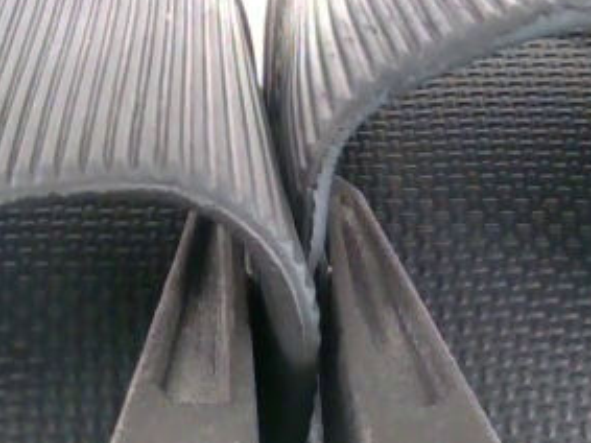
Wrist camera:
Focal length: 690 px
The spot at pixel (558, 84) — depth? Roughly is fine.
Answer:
16 cm
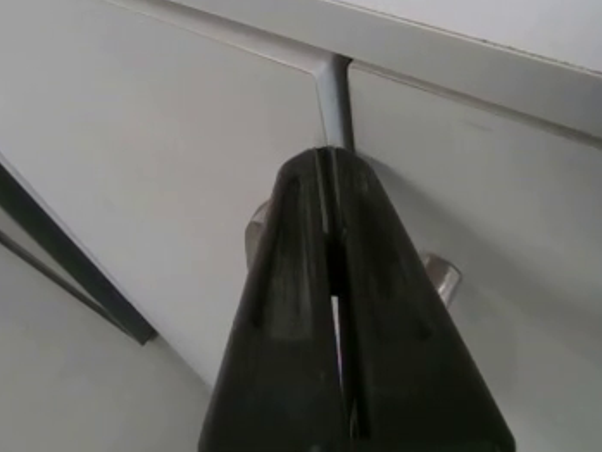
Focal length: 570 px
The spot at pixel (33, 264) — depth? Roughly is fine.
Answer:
113 cm
